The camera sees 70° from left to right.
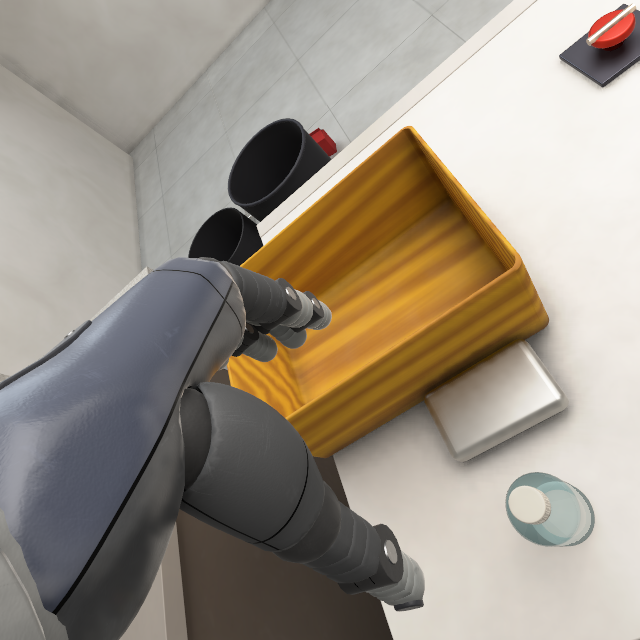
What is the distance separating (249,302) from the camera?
155mm

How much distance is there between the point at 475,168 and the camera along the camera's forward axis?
2.218 ft

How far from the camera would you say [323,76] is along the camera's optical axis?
239.1 centimetres

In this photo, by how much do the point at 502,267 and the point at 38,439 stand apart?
587mm

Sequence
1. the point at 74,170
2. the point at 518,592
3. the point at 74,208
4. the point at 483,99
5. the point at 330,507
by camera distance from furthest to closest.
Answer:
1. the point at 74,170
2. the point at 74,208
3. the point at 483,99
4. the point at 518,592
5. the point at 330,507

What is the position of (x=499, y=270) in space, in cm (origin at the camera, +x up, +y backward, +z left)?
(6.3, -58.3, -23.0)

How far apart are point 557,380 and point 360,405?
0.221 m

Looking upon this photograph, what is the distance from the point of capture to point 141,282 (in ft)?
0.399

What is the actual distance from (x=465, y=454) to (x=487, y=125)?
49.1 cm

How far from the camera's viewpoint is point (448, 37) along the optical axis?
193.3 cm

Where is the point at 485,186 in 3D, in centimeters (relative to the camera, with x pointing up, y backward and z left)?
(19.2, -65.4, -23.8)

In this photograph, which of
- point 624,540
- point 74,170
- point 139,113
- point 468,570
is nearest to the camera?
point 624,540

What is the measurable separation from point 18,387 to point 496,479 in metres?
0.521

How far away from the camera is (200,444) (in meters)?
0.094

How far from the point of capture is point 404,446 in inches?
22.95

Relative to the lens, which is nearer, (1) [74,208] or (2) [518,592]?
(2) [518,592]

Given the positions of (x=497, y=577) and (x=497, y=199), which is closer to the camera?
(x=497, y=577)

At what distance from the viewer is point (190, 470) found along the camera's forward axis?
9.3 centimetres

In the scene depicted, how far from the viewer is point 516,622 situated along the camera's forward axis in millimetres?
448

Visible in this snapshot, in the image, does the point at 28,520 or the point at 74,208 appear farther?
the point at 74,208

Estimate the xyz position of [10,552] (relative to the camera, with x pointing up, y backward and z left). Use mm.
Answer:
(-31, -60, 41)

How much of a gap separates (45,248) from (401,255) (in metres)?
2.178

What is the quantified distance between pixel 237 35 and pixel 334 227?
3.251m
